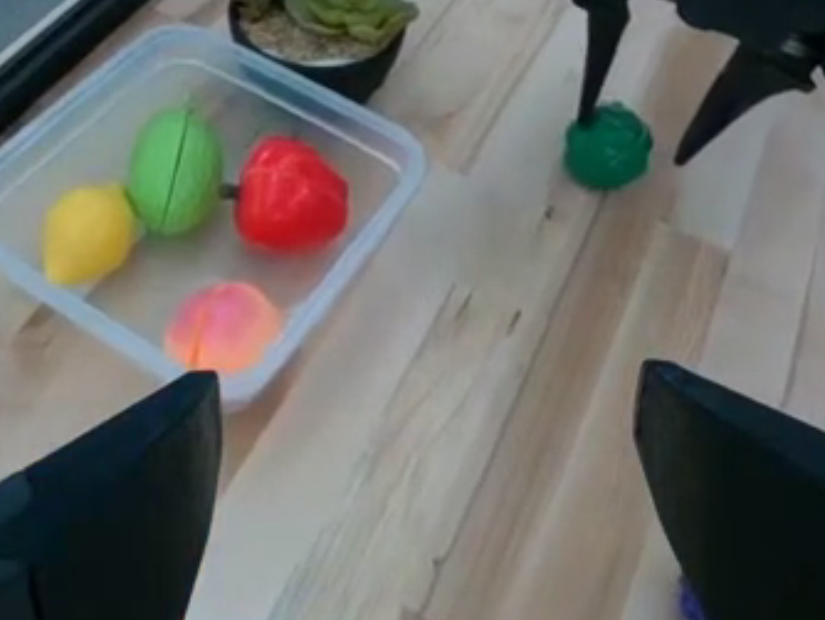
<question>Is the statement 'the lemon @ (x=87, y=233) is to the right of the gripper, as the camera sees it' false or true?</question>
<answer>false</answer>
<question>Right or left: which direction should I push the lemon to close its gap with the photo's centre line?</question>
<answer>right</answer>
